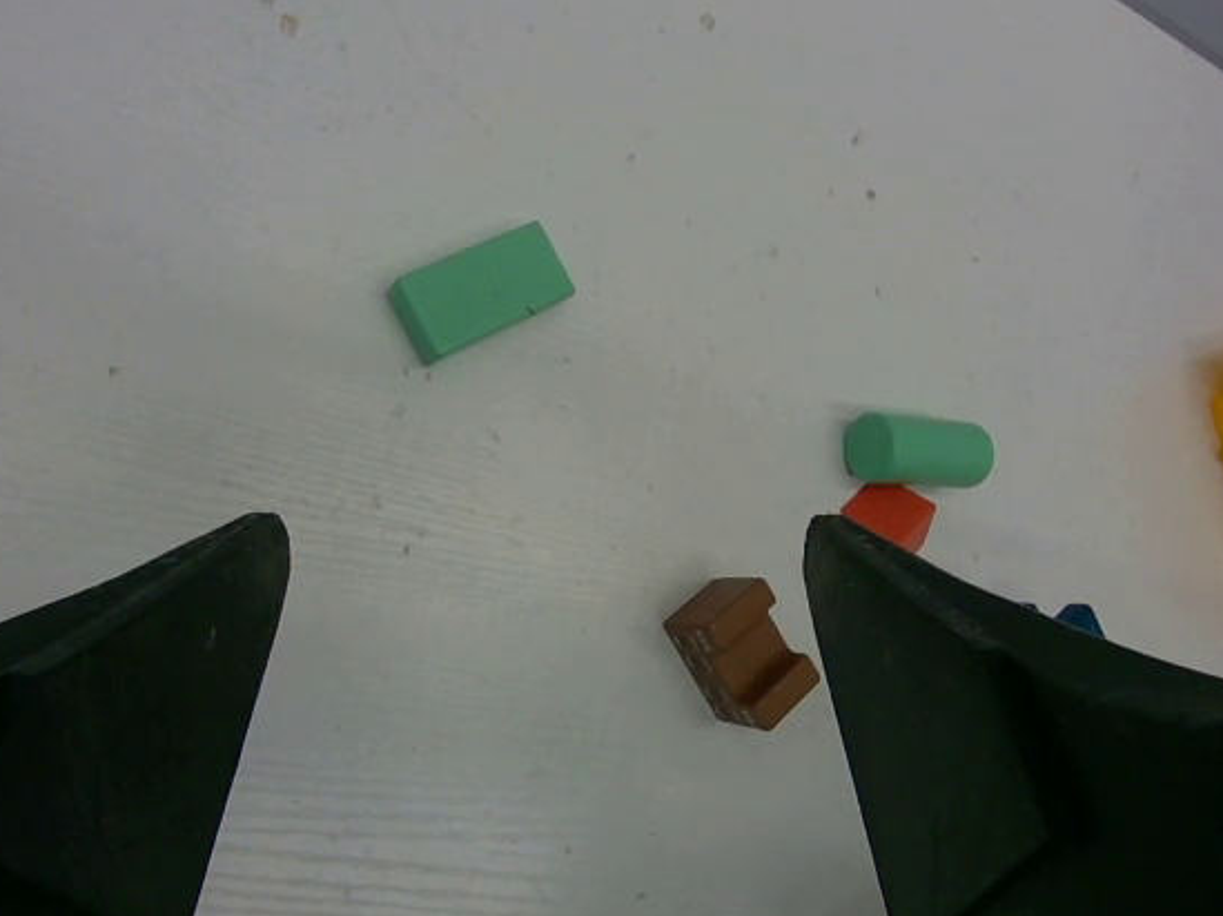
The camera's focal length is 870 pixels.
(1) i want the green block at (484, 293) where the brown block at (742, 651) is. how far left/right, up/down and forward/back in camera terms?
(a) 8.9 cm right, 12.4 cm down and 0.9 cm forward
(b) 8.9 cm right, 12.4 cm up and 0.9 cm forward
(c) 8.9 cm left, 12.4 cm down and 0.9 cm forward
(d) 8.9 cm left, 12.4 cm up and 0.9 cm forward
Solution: (a) 8.9 cm right, 12.4 cm down and 0.9 cm forward
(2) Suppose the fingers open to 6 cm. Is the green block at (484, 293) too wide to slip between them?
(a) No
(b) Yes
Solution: (a) No
